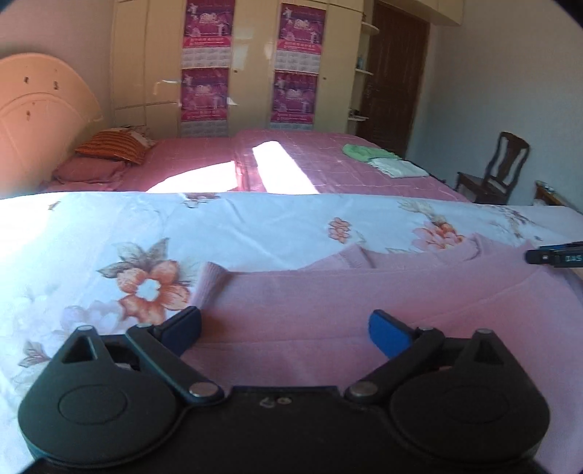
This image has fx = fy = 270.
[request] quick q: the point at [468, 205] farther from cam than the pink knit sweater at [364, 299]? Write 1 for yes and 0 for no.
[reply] 1
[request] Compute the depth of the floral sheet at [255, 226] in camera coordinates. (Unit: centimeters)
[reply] 24.2 cm
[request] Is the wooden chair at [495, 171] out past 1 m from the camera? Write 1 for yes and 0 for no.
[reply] 1
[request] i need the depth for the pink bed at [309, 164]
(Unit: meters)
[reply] 1.166 m
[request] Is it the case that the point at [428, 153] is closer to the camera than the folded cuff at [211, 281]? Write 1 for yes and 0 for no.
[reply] 0
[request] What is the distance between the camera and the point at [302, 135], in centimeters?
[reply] 166.7 cm
